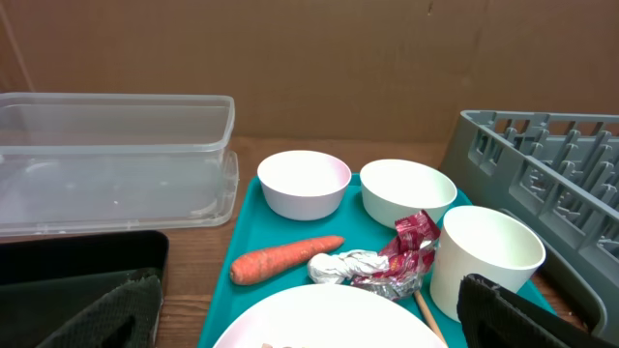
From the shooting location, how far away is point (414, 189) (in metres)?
0.430

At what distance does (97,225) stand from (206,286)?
161 millimetres

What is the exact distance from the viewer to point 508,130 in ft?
1.627

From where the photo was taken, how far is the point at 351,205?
0.424 meters

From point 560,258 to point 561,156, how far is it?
0.920 ft

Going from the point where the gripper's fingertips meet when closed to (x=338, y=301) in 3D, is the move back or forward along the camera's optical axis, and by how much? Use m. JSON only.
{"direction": "forward", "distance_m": 0.174}

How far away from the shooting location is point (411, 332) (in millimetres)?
246

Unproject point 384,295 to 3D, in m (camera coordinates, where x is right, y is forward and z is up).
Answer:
(0.065, 0.274, -0.105)

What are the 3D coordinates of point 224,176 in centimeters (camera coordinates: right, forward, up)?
(-9.8, 36.2, -0.1)

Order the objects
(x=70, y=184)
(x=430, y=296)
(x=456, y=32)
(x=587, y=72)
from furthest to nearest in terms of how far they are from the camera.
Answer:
(x=587, y=72) > (x=456, y=32) > (x=70, y=184) > (x=430, y=296)

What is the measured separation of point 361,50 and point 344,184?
11.38 inches

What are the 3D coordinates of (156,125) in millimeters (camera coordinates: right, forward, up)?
(-229, 465, 74)

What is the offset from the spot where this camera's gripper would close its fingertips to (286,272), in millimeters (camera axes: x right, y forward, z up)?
(-23, 220, -64)

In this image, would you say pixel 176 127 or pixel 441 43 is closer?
pixel 176 127

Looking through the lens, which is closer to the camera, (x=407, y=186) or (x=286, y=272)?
(x=286, y=272)

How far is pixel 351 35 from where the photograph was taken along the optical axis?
53.4cm

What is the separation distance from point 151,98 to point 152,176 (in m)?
0.170

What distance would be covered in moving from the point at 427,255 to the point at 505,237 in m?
0.068

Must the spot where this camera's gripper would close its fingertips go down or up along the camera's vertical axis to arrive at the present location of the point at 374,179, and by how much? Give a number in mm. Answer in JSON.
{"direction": "up", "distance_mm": 28}

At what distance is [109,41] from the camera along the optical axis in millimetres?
520

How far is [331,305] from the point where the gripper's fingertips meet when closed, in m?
0.190

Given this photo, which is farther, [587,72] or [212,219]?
[587,72]

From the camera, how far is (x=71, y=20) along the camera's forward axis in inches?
19.80

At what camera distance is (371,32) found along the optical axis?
0.534 m

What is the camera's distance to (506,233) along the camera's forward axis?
0.274 metres

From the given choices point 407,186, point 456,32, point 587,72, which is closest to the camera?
point 407,186

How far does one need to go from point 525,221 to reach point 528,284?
0.083 metres
